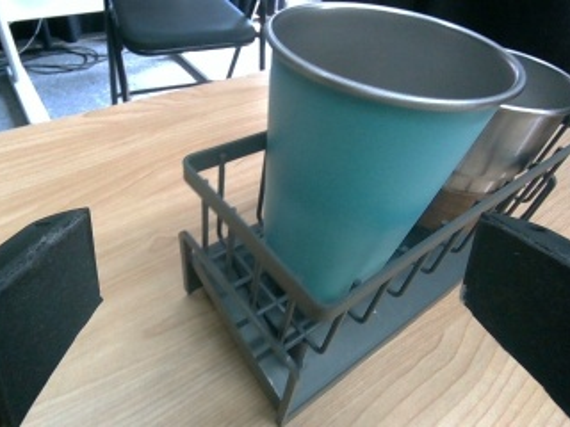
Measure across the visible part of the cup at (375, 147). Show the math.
Real span ≈ 7.0 cm
Edges: (271, 66), (433, 192)
Span in pixels = √((433 - 271)² + (192 - 66)²) = 205 px
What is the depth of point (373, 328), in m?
0.211
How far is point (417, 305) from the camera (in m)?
0.226
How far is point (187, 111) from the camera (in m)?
0.391
